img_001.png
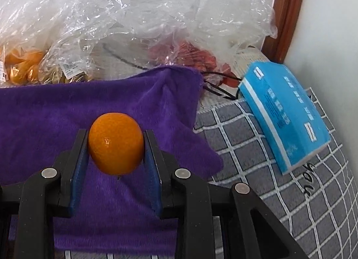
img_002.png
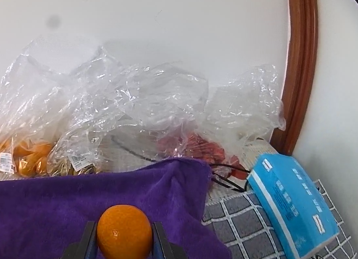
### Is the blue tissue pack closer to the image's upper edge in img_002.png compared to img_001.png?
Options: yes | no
no

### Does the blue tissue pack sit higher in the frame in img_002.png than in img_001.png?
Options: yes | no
no

